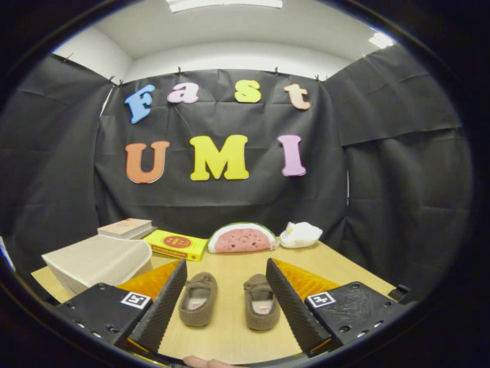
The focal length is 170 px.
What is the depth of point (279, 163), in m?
1.004
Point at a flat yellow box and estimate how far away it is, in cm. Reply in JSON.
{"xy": [176, 245], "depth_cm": 62.5}
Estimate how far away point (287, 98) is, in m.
1.025
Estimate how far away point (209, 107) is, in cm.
100.9
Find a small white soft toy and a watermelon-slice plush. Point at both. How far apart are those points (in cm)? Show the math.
Small white soft toy: pixel (301, 235), depth ≈ 64.2 cm
Watermelon-slice plush: pixel (241, 238), depth ≈ 65.7 cm
Gap in the image plane ≈ 26.1 cm
Depth gap = 65.7 − 64.2 = 1.5 cm
Straight-line distance = √(gap in the image plane² + depth gap²) = √(26.1² + 1.5²) = 26.1 cm
